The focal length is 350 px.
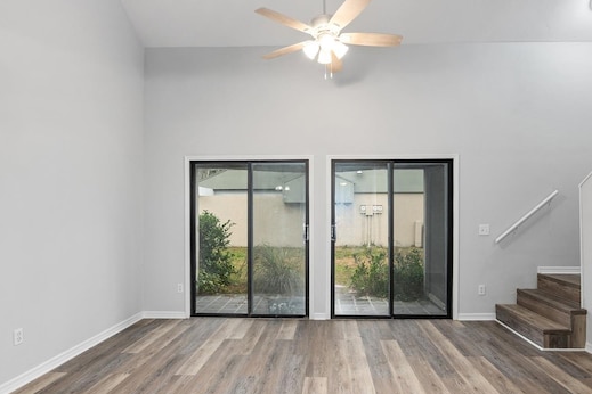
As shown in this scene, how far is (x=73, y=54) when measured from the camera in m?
3.40

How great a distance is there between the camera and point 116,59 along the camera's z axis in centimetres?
408

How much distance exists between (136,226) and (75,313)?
51.1 inches

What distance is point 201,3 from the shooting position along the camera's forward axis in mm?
4117

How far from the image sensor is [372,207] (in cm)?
436

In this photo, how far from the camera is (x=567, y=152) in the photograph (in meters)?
4.12

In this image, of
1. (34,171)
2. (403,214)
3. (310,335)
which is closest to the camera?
(34,171)

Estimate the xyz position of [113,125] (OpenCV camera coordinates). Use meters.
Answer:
(-1.96, -0.76, 3.99)

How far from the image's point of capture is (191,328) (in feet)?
13.1

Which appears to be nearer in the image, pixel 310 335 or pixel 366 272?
pixel 310 335

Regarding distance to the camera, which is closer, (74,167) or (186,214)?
(74,167)

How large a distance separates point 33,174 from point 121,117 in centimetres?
144

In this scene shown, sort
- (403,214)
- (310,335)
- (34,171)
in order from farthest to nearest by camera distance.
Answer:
(403,214)
(310,335)
(34,171)

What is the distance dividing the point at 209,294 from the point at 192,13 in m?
3.37

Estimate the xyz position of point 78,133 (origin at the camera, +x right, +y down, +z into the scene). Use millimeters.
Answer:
(-2008, -577, 3428)

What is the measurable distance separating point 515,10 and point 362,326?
398 cm

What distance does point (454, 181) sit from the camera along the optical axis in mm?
4225

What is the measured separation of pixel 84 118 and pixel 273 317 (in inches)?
117

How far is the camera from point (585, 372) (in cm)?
263

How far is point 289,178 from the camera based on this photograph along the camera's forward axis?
4.49 metres

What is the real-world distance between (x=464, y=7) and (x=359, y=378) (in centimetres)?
402

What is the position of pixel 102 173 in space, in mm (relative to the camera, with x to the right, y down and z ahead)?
(-1980, -230, 3760)

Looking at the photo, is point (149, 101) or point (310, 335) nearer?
point (310, 335)
